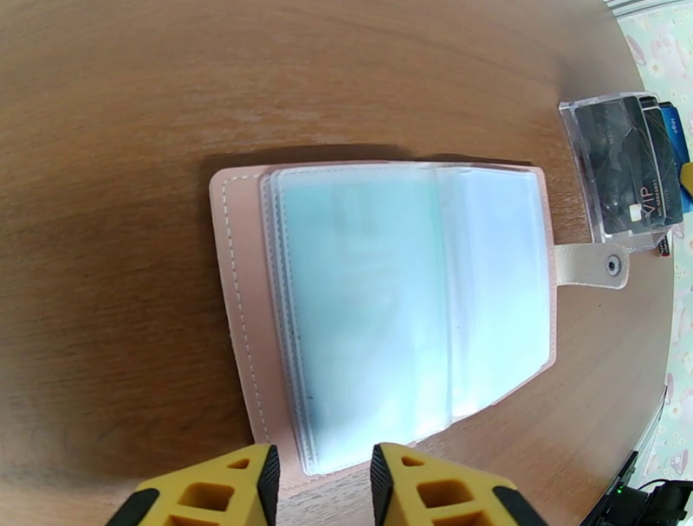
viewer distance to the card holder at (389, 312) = 112 millimeters.
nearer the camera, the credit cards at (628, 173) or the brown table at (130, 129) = The brown table.
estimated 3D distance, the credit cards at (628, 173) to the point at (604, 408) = 191 millimeters.
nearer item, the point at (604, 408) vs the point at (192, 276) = The point at (192, 276).
